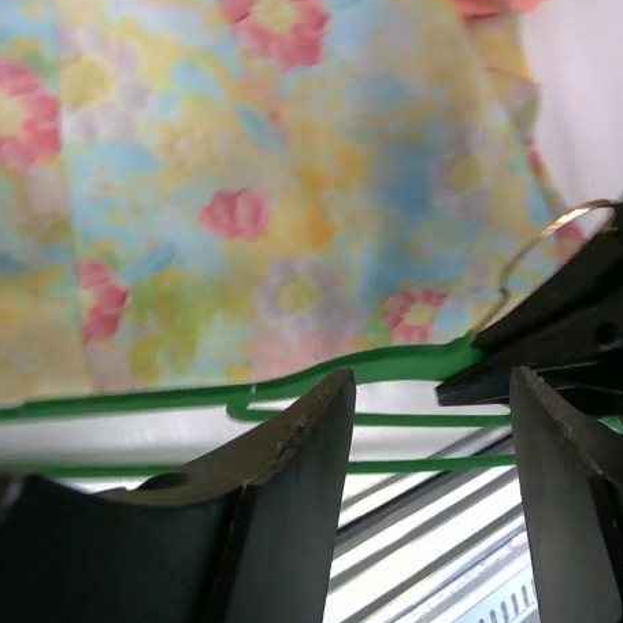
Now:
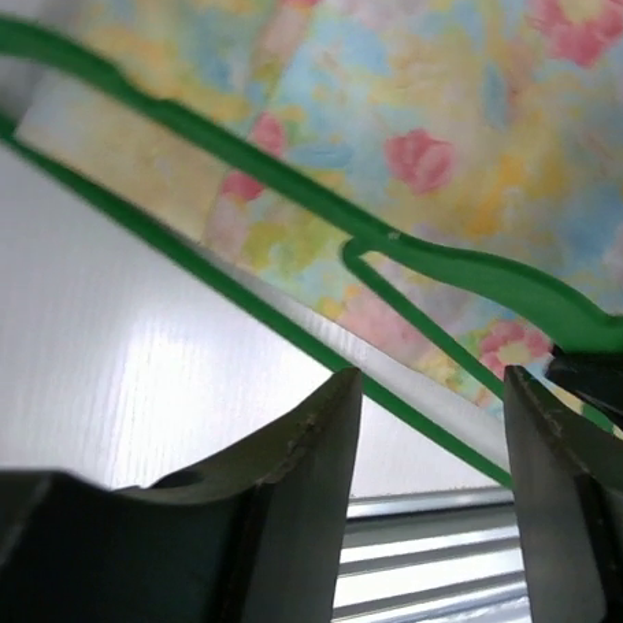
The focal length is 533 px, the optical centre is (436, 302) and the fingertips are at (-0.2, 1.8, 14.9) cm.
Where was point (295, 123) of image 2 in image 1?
[110, 252]
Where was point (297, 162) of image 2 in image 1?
[132, 280]
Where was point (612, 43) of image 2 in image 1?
[325, 32]
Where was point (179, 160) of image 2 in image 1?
[30, 344]
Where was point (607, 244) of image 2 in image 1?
[430, 189]
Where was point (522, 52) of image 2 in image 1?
[258, 81]
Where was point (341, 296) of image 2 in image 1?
[242, 357]
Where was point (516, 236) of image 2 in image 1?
[353, 226]
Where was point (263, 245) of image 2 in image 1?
[148, 360]
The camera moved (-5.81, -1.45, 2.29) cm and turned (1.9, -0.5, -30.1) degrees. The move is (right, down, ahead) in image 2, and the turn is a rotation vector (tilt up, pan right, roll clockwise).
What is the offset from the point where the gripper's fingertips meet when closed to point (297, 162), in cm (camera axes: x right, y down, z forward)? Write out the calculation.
In image 1: (132, 280)
Lens distortion: small
With the camera's turn undone = (132, 280) rotated by (-1.9, 0.5, 30.1) degrees = (186, 150)
Parallax in x = 186 - 297 = -111 px
Pixels from centre = 186 - 436 = -250 px
Depth = (focal length * move right - pixels from centre * move ahead) / parallax = (533 * (-5.81) - (-250) * 2.29) / (-111) = (-3096.73 - (-572.5)) / (-111) = -2524.23 / (-111) = 22.7 cm
Right of the camera = (x - centre x) * depth / focal length = (297 - 436) * 22.7 / 533 = -5.9 cm
Down from the camera = (y - centre y) * depth / focal length = (162 - 302) * 22.7 / 533 = -6.0 cm
From the fingertips = (right, down, depth) - fingertips = (-5.9, -6.0, 22.7) - (-0.2, 1.8, 14.9) = (-5.7, -7.8, 7.8) cm
Would the fingertips close on that exact spot? no
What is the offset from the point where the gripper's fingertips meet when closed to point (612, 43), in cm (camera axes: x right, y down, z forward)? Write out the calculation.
In image 1: (325, 32)
Lens distortion: small
With the camera's turn undone = (325, 32) rotated by (-1.9, 0.5, 30.1) degrees = (475, 36)
Parallax in x = 475 - 612 = -137 px
Pixels from centre = 475 - 436 = 39 px
Depth = (focal length * move right - pixels from centre * move ahead) / parallax = (533 * (-5.81) - 39 * 2.29) / (-137) = (-3096.73 - 89.31) / (-137) = -3186.04 / (-137) = 23.3 cm
Right of the camera = (x - centre x) * depth / focal length = (612 - 436) * 23.3 / 533 = 7.7 cm
Down from the camera = (y - centre y) * depth / focal length = (43 - 302) * 23.3 / 533 = -11.3 cm
From the fingertips = (right, down, depth) - fingertips = (7.7, -11.3, 23.3) - (-0.2, 1.8, 14.9) = (7.9, -13.1, 8.4) cm
Would the fingertips close on that exact spot? no
